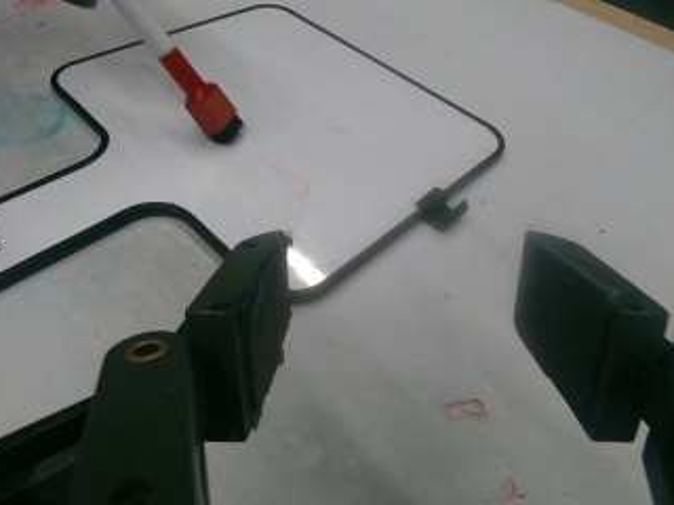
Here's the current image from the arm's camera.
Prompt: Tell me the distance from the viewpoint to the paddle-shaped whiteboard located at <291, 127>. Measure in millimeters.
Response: 239

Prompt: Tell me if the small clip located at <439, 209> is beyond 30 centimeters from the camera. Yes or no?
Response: No

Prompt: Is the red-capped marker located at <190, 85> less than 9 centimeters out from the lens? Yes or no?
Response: No

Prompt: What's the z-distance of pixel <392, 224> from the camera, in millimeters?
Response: 202

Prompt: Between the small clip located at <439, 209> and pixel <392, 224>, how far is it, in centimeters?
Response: 2.5

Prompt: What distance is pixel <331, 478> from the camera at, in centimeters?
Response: 13.9

